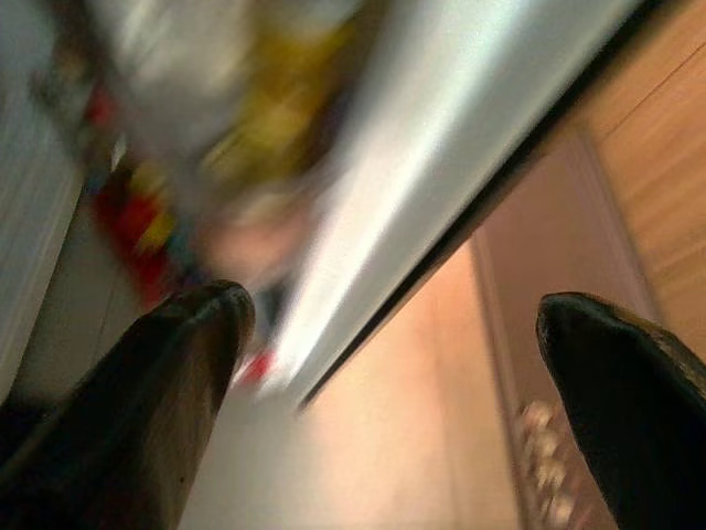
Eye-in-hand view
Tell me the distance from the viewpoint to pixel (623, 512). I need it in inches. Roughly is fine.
3 inches
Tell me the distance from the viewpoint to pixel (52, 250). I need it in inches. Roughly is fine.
30 inches
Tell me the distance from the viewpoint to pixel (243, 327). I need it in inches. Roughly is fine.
4 inches
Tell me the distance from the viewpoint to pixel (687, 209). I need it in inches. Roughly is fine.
35 inches
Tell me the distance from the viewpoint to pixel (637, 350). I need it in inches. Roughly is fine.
3 inches
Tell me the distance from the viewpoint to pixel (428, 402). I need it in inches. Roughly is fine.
34 inches
